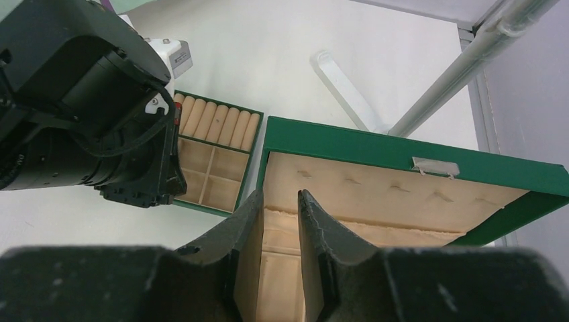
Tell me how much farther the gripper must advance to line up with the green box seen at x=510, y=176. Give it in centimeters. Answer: Approx. 3.8 cm
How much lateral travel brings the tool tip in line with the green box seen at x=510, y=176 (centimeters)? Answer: 16.0 cm to the right
